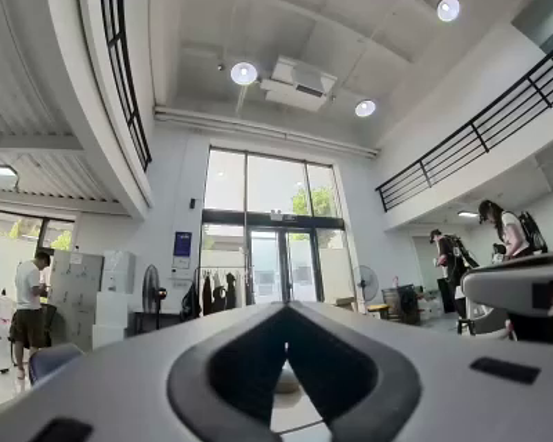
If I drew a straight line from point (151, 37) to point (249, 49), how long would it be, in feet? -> 7.2
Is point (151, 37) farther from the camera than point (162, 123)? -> No.
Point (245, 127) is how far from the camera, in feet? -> 15.9
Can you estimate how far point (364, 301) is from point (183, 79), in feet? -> 22.8
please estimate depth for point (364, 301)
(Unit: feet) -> 14.8
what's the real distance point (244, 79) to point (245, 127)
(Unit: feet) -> 4.1
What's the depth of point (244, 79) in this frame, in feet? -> 12.3
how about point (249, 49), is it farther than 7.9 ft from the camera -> Yes.
